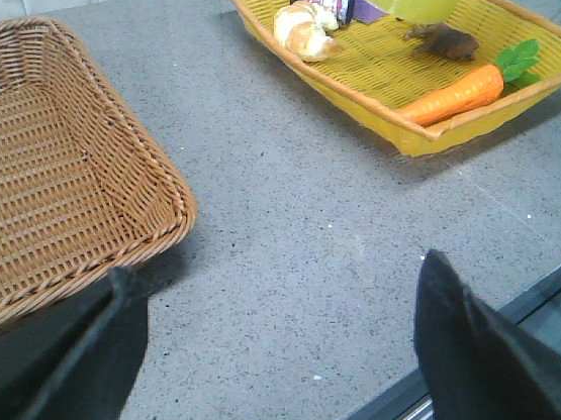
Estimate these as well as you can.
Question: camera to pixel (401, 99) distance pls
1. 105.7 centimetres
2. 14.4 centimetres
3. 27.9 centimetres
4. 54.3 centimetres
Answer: 4

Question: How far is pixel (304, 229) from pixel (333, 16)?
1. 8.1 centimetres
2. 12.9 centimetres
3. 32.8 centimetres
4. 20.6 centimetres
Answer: 3

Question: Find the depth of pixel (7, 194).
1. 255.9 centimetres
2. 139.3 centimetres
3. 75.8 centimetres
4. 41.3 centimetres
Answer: 4

